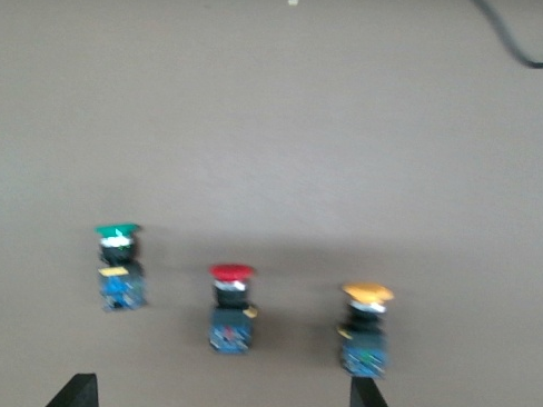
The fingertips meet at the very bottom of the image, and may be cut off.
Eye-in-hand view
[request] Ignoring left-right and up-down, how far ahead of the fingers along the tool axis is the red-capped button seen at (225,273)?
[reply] 22.6 centimeters
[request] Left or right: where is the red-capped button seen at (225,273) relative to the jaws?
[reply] Left
